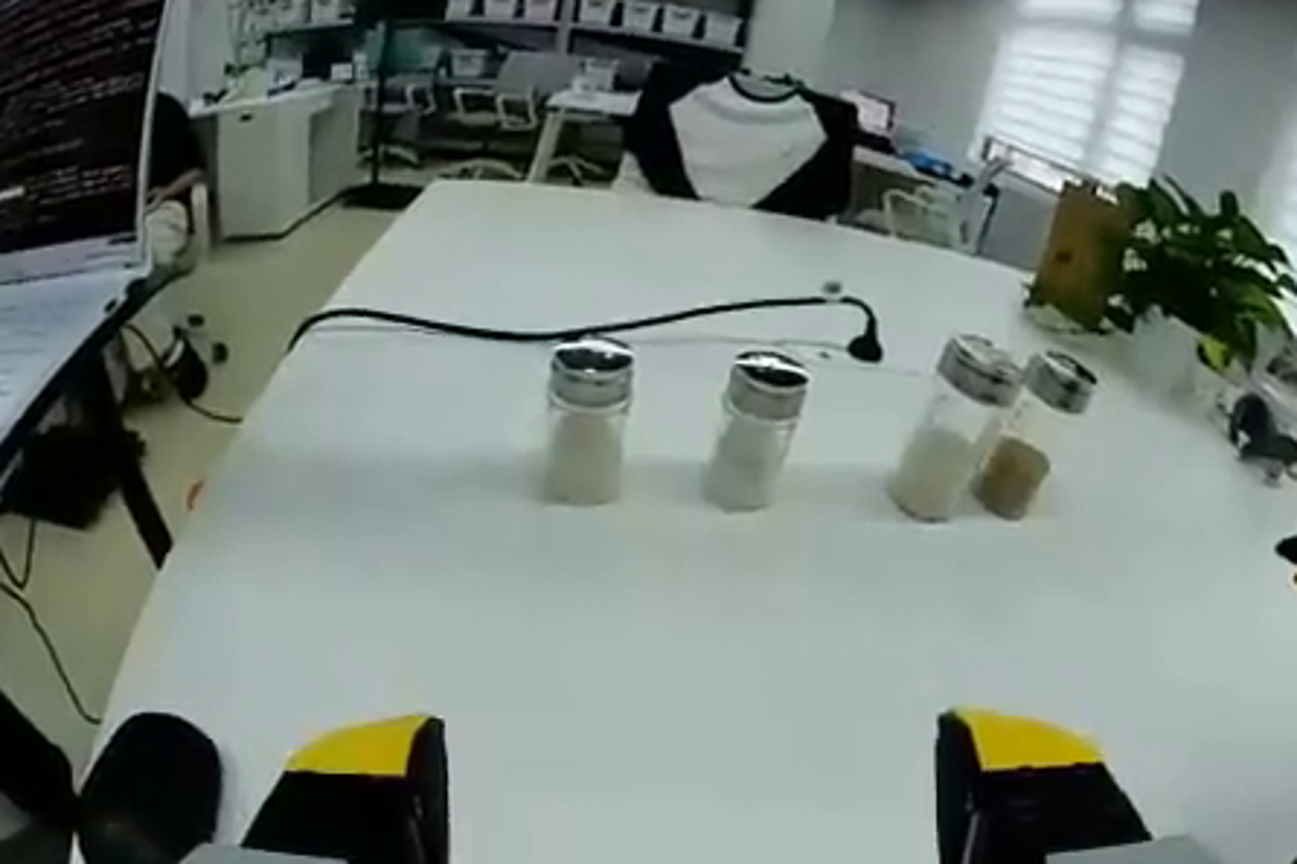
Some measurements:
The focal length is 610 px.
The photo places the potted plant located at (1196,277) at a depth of seventy-one centimetres.
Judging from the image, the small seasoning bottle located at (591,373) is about ten centimetres long.
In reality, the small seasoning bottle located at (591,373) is four centimetres wide.
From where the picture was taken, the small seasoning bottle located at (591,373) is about thirty-one centimetres away.
